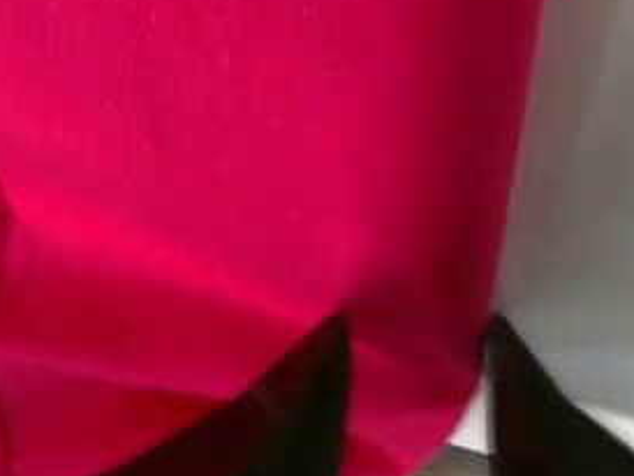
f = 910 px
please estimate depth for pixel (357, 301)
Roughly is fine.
6 in
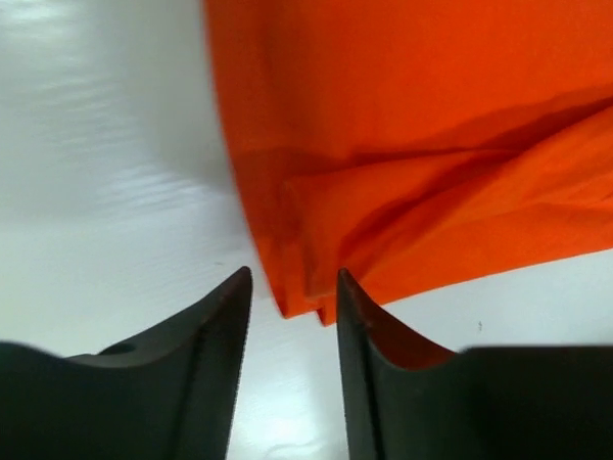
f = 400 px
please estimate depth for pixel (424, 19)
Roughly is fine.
6 in
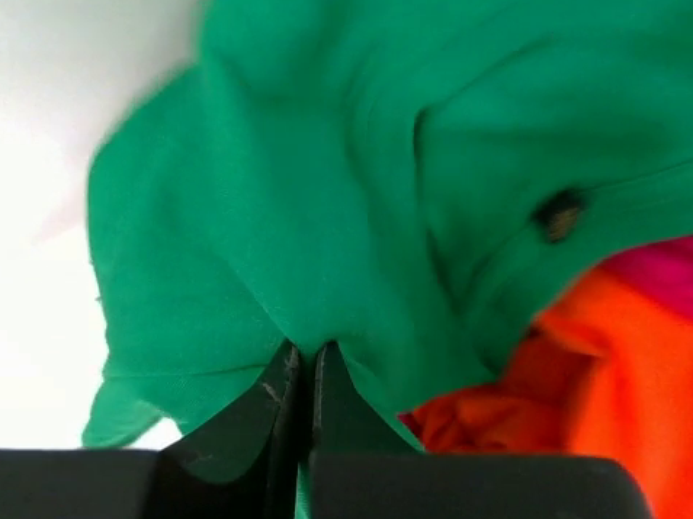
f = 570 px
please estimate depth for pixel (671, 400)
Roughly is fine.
8 in
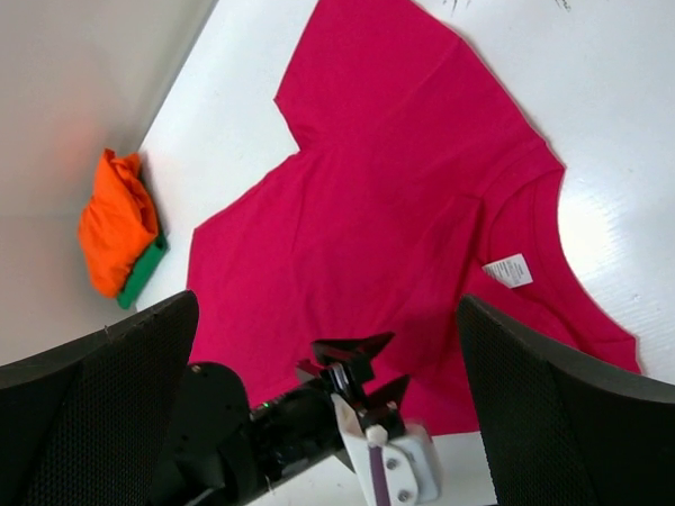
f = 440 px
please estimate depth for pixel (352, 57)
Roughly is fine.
18 in
